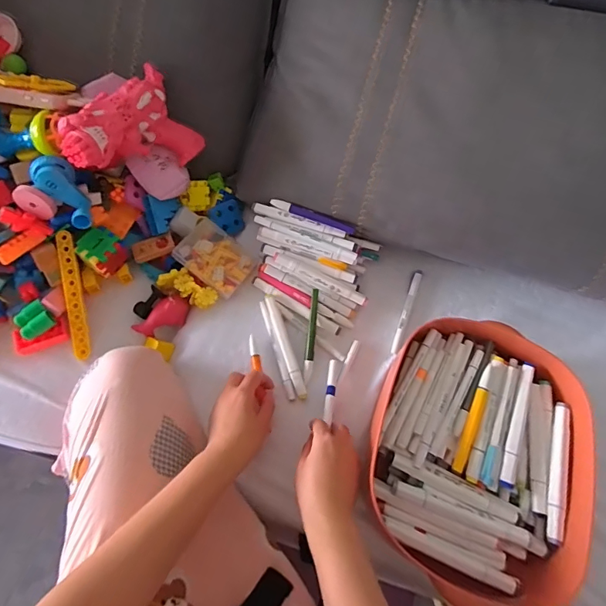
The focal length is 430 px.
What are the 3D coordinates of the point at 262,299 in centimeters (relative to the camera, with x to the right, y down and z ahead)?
(-6.1, -1.1, 64.2)

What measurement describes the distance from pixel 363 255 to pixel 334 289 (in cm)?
7.7

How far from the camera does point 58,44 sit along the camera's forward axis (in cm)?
61.1

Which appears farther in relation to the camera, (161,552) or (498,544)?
(498,544)

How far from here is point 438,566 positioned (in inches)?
20.96

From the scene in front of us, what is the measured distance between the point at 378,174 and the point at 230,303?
28.1 cm

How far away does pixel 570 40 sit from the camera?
50.5cm

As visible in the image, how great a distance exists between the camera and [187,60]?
623mm

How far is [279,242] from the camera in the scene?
63.8cm

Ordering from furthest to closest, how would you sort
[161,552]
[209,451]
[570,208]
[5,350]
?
[5,350]
[570,208]
[209,451]
[161,552]

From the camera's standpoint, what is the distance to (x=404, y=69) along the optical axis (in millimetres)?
545

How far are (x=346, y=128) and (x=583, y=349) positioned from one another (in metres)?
0.46

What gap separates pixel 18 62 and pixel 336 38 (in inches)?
18.73

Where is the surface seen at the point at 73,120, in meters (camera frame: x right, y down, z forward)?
(-0.282, -0.225, 0.494)

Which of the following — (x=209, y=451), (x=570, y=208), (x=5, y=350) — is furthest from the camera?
(x=5, y=350)

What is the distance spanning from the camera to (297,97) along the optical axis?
0.59 meters

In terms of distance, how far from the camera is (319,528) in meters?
0.46

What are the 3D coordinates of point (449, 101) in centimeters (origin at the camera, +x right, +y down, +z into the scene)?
(18.7, -26.1, 53.3)

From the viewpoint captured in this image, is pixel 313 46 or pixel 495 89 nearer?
pixel 495 89

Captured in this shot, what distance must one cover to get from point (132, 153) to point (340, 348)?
395mm

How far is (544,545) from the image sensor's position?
52.3 cm

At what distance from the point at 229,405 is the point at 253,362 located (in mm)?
85

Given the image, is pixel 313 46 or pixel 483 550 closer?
pixel 483 550
